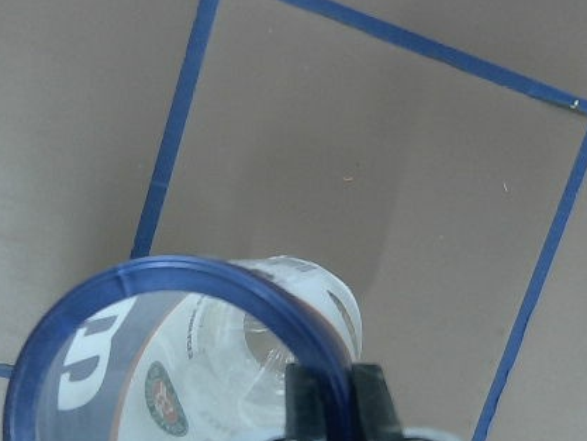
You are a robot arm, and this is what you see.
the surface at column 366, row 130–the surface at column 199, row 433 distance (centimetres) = 21.2
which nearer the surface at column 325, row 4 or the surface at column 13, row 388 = surface at column 13, row 388
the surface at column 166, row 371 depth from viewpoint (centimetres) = 20.6
